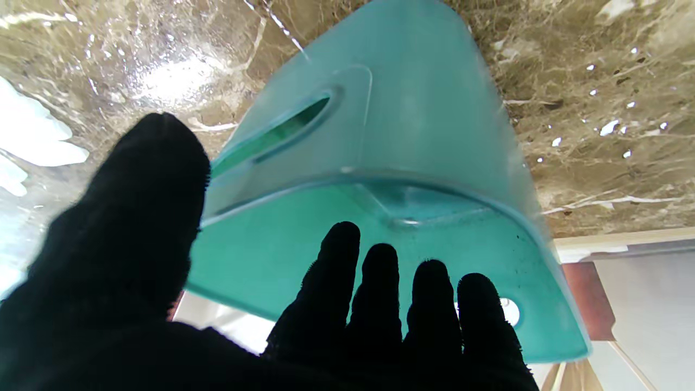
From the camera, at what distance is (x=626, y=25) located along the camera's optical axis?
0.17 m

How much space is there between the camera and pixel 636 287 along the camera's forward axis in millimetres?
352

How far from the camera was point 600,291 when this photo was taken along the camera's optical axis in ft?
1.21

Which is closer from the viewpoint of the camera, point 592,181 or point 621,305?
point 592,181

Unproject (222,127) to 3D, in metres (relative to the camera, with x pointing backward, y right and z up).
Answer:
(-0.268, -0.117, 0.066)

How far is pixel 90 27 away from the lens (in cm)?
20.3

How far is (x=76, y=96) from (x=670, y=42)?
17.32 inches

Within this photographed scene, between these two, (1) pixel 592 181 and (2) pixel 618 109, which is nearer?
(2) pixel 618 109

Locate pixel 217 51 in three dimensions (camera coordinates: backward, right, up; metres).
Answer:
(-0.208, -0.095, 0.105)

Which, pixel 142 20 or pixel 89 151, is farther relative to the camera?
pixel 89 151

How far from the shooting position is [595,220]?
1.073 feet

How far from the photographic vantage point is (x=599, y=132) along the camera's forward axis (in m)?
0.23

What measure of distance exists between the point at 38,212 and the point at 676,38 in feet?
2.52

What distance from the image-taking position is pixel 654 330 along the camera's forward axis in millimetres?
323

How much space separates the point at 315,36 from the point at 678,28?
0.702ft

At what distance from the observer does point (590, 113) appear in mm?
218

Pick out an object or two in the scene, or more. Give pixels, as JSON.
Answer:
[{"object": "green container", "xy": [391, 136]}]

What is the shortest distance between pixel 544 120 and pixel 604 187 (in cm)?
11.9
